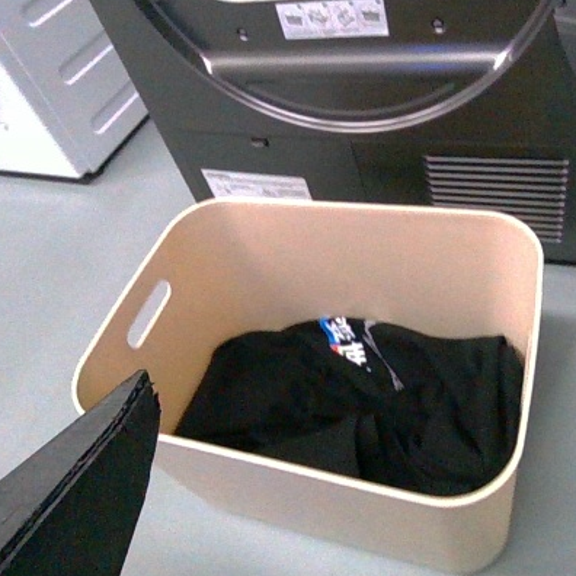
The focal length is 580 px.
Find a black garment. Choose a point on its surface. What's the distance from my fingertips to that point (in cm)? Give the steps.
Where the fingertips would meet: pixel (377, 380), depth ≈ 10.0 cm
Black garment: pixel (384, 403), depth ≈ 58.6 cm
Ahead = object depth - fingertip depth = 58.6 - 10.0 = 48.6 cm
Right of the fingertips ≈ 4.5 cm
Down from the fingertips ≈ 13.3 cm
Distance = √(ahead² + right² + down²) = √(48.6² + 4.5² + 13.3²) = 50.6 cm
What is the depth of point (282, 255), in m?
0.630
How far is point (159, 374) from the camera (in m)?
0.574
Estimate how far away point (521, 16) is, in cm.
52.9
